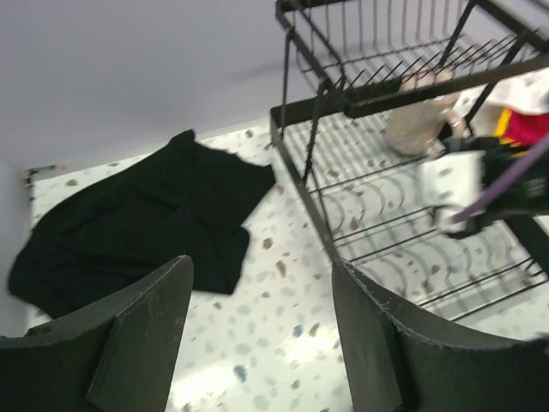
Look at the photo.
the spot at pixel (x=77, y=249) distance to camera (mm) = 439
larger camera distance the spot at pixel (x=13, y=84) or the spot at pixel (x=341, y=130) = spot at pixel (x=341, y=130)
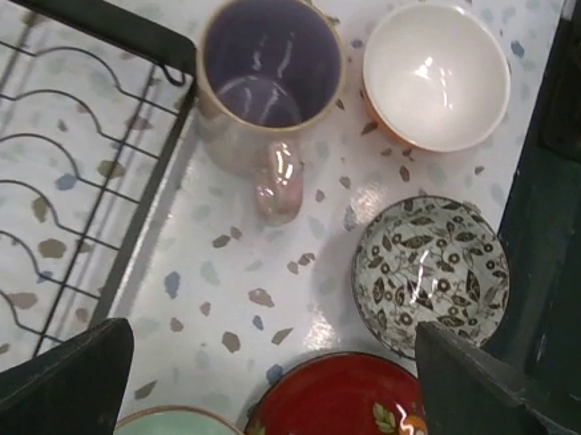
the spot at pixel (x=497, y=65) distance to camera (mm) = 401
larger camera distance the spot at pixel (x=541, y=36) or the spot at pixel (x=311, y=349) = spot at pixel (x=541, y=36)
